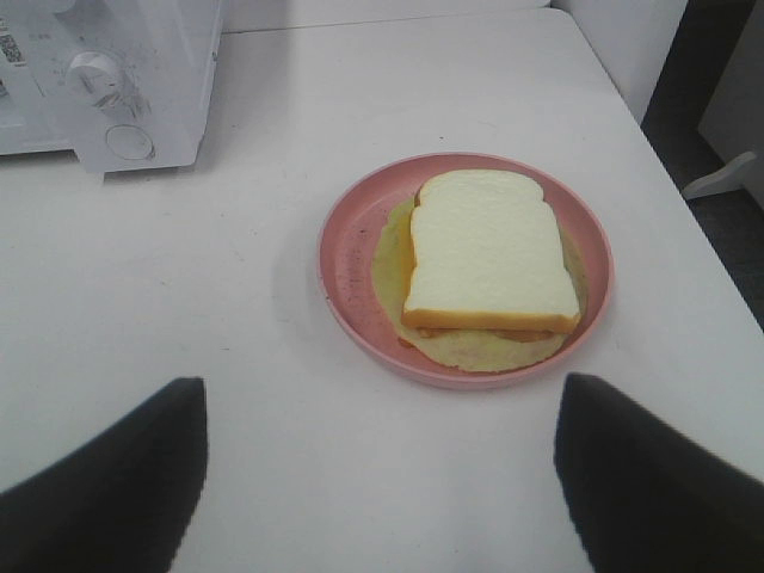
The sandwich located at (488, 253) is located 285 mm from the end effector's fingertips.
